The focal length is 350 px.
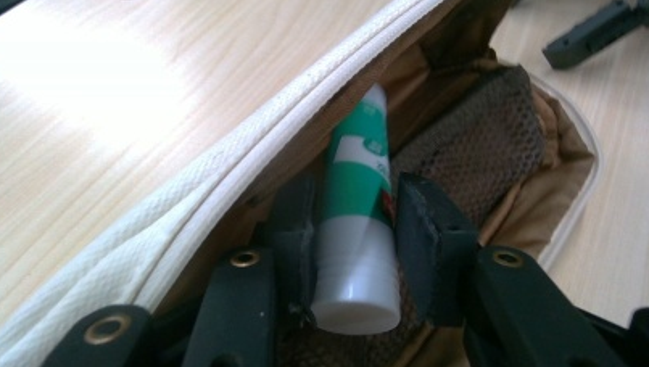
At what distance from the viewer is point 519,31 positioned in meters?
0.237

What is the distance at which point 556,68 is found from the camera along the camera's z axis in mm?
211

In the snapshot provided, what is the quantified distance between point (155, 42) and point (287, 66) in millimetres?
110

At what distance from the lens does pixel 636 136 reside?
0.607ft

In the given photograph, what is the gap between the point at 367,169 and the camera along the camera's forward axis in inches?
4.00

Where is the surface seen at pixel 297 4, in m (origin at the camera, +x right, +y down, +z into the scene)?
(-0.022, -0.141, 0.272)

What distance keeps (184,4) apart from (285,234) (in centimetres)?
28.6

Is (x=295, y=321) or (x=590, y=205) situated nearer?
(x=295, y=321)

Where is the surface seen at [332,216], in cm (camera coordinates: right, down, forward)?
(0.2, 0.9, 9.3)

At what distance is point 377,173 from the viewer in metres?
0.103

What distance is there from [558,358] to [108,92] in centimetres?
27.7

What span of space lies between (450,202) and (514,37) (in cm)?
20.7

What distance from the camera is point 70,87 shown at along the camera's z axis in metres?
0.244

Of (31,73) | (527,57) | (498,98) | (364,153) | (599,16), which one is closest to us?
(364,153)

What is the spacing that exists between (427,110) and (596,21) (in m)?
0.107

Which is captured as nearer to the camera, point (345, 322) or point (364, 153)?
point (345, 322)

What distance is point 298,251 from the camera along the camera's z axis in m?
0.075

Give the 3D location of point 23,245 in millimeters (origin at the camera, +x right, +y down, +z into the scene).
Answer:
(-160, 33, 183)

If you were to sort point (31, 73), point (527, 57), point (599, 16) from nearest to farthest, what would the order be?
1. point (599, 16)
2. point (527, 57)
3. point (31, 73)

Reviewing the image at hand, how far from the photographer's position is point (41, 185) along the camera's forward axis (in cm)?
20.2

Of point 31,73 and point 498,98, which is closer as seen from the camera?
point 498,98

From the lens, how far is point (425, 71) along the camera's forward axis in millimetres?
196

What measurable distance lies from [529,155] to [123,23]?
0.307m
